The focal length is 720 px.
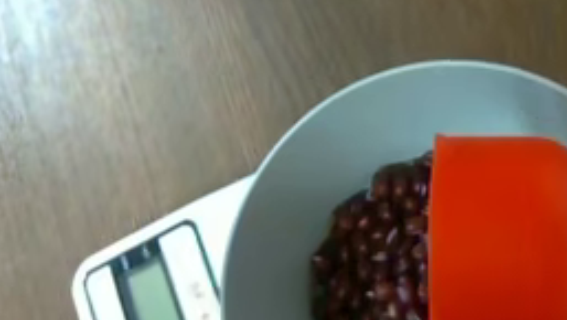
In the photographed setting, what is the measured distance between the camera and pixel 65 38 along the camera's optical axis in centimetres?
35.1

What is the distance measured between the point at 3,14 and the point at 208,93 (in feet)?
0.37

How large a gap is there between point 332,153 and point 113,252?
0.12m

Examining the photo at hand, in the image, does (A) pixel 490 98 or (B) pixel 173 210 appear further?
(B) pixel 173 210

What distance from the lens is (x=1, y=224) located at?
34.1cm

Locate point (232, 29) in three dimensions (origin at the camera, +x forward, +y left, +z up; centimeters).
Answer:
(32.0, 1.9, 5.4)

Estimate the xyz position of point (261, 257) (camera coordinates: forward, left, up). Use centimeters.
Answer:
(21.1, 0.5, -2.8)

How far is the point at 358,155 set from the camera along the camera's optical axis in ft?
0.72

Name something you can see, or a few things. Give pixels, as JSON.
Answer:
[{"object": "orange scoop", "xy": [512, 281]}]

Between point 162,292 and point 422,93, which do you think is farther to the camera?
point 162,292

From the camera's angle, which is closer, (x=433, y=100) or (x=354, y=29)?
(x=433, y=100)

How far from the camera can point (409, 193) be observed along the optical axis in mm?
221

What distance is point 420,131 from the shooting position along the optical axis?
22.0cm

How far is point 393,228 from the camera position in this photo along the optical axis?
219 mm

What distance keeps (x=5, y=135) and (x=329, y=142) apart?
0.633ft

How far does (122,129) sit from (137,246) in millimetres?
62

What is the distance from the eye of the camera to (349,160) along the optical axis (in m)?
0.22

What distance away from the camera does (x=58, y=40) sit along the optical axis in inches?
13.88
